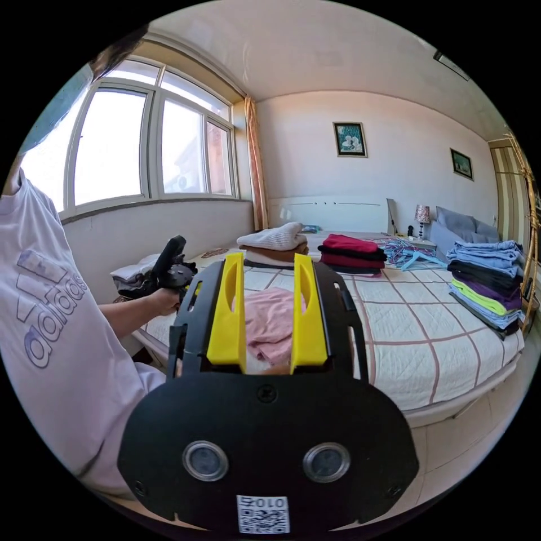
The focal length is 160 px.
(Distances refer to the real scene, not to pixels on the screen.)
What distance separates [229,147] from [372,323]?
2.93 metres

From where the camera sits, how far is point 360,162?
1.90 meters

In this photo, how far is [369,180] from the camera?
1960 millimetres

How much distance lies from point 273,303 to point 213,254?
1035 mm

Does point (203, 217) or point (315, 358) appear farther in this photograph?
point (203, 217)

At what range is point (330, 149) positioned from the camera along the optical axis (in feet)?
6.43

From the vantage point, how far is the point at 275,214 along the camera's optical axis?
2672 mm

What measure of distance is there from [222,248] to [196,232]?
0.33 metres

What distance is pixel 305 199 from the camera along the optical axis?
2413mm

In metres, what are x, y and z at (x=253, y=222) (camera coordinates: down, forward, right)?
(-0.888, 2.504, -0.272)

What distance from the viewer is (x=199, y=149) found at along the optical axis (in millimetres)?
1526

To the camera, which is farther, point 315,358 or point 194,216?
point 194,216

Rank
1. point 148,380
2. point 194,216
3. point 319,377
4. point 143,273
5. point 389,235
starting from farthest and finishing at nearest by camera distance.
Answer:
1. point 389,235
2. point 194,216
3. point 143,273
4. point 148,380
5. point 319,377

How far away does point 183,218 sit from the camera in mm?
1271

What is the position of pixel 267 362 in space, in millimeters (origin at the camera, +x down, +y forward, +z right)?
(215, 364, -6)

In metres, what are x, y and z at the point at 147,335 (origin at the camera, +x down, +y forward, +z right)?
(0.255, 0.538, -0.536)

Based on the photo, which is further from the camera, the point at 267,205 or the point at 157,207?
the point at 267,205

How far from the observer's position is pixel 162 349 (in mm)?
505

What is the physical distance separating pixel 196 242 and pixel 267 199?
5.492 feet

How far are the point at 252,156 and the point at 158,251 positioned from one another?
80.69 inches

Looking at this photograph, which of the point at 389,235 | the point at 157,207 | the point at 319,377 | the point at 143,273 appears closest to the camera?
the point at 319,377

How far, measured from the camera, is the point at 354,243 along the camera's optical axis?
2.515 ft

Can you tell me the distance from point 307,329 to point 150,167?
5.757 feet
